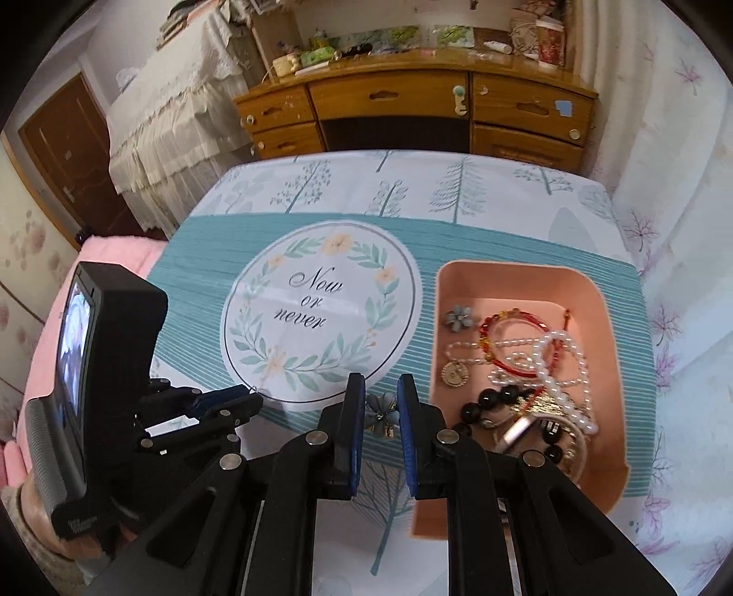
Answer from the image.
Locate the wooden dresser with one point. column 412, row 110
